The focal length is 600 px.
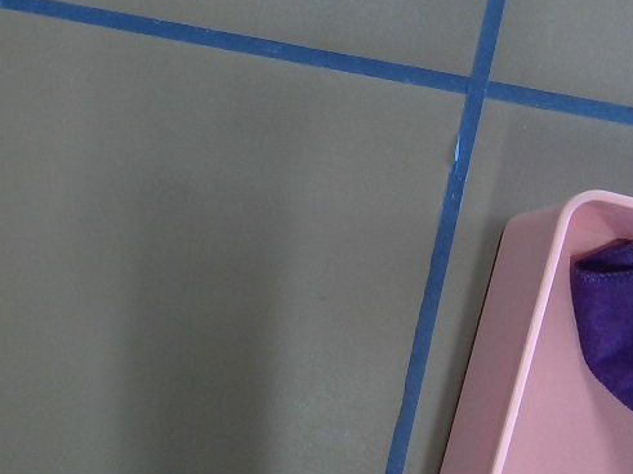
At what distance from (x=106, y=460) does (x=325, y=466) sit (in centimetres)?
13.7

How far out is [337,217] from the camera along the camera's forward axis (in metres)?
0.357

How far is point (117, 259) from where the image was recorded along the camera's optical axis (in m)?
0.361

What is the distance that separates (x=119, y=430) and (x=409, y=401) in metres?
0.180

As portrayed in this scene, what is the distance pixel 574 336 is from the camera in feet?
1.164

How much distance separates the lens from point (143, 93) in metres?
0.355

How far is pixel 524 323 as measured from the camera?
0.269 meters

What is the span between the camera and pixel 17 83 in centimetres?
35.5

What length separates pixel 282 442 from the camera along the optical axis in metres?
0.366

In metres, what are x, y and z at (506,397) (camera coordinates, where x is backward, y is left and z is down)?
(-0.270, -0.084, 0.071)

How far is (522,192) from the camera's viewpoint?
0.355 meters

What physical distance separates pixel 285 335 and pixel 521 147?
17.8 centimetres

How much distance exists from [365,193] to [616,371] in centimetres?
17.1

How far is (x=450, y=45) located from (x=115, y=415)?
0.302 m

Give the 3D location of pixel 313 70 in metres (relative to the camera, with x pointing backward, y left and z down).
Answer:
(-0.353, 0.002, -0.099)

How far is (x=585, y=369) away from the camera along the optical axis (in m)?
0.356

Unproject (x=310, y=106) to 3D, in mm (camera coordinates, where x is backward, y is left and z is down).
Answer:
(-354, 4, -78)

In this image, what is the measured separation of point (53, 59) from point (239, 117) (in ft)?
0.390
